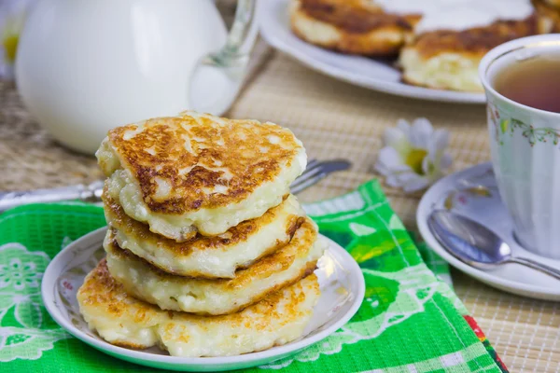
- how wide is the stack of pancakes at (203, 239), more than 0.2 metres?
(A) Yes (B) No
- (B)
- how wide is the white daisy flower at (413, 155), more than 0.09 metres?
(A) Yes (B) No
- (B)
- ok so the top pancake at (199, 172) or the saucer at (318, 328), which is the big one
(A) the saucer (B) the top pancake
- (A)
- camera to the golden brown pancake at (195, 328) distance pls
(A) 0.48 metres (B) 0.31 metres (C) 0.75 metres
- (A)
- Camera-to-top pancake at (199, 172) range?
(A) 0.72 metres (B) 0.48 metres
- (B)
